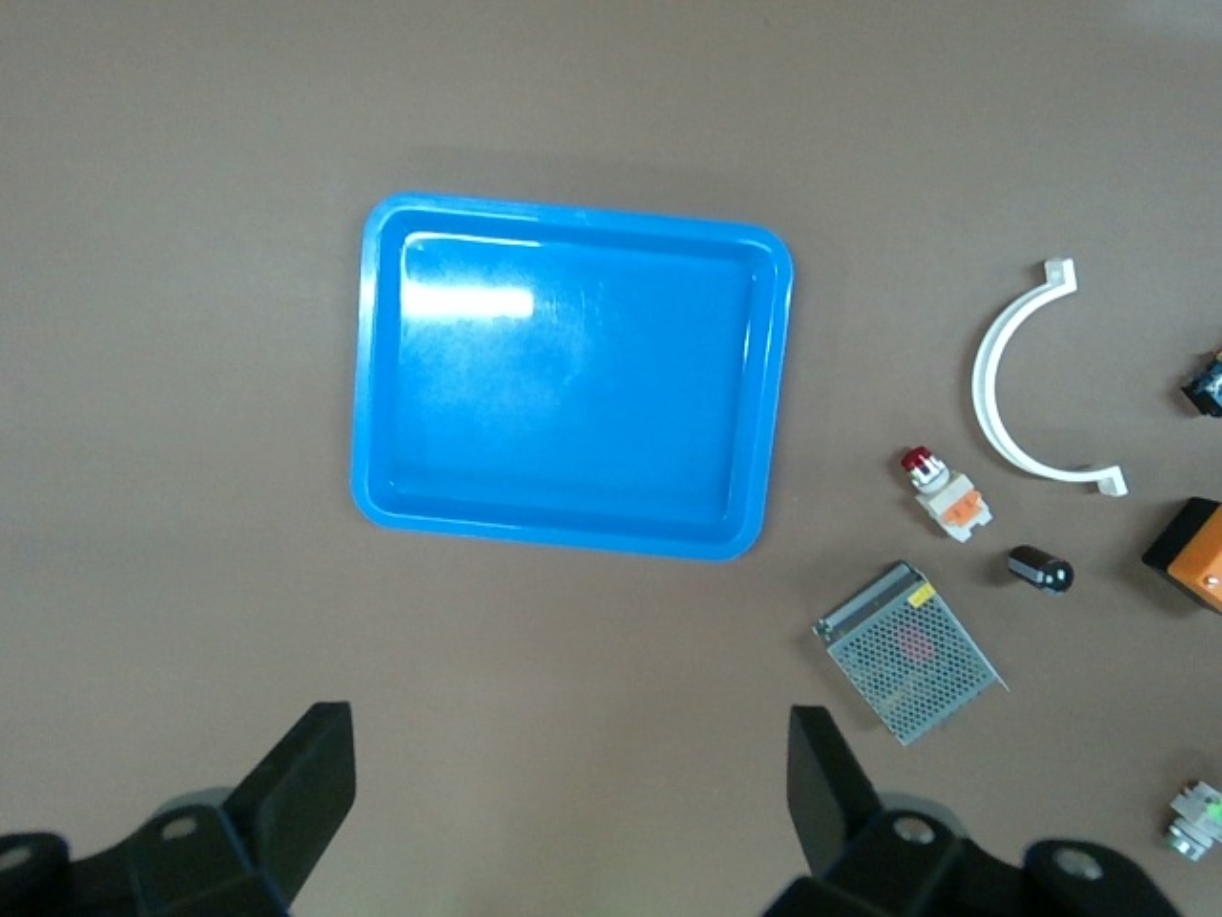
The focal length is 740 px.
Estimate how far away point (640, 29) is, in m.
0.573
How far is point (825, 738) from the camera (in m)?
0.134
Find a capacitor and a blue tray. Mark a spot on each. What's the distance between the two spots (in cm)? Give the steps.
Capacitor: pixel (1033, 564), depth ~ 58.9 cm
Blue tray: pixel (569, 367), depth ~ 60.8 cm
Difference across the image ~ 40.5 cm
Depth difference = 60.8 - 58.9 = 1.9 cm
Total distance = sqrt(difference across the image**2 + depth difference**2) = sqrt(40.5**2 + 1.9**2) = 40.5 cm
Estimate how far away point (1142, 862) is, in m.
0.663
